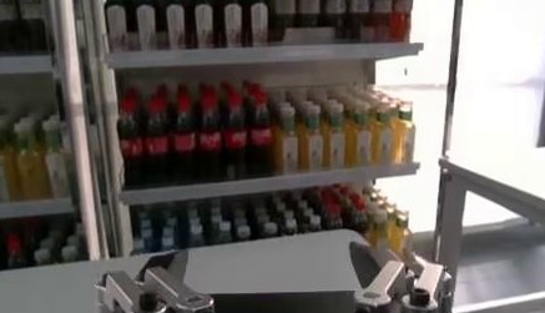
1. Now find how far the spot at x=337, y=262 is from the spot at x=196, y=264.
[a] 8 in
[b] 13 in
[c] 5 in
a
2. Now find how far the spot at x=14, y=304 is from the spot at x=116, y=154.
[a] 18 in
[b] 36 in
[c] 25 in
c
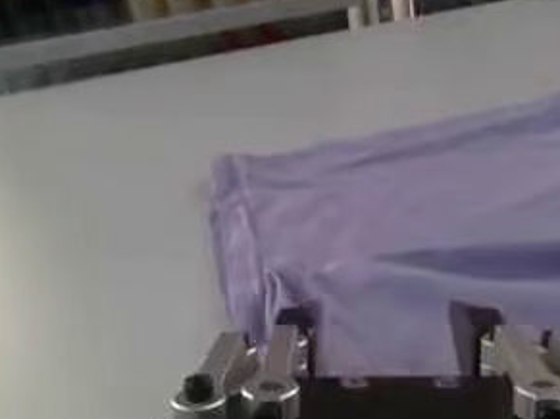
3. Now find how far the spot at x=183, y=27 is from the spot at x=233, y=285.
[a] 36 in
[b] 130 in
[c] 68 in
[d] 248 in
a
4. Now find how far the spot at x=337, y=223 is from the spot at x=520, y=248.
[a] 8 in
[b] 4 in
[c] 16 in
b
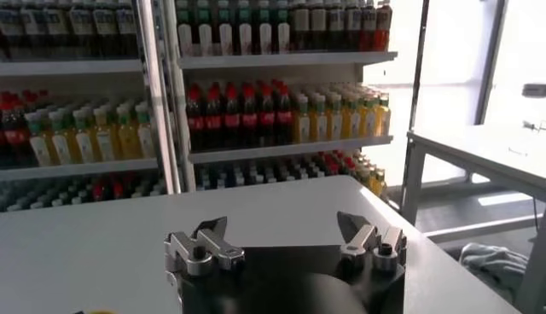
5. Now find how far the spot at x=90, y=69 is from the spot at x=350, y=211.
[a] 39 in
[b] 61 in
a
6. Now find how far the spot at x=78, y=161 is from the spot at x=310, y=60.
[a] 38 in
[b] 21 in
a
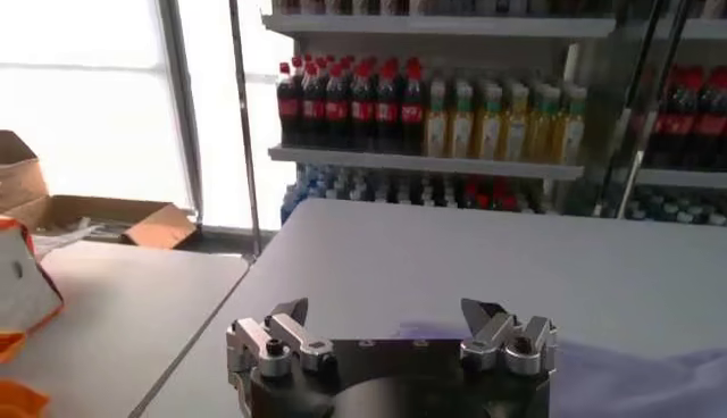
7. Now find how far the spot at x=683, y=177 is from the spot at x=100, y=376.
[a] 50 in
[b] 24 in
a
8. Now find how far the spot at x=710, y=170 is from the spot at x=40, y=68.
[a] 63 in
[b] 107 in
b
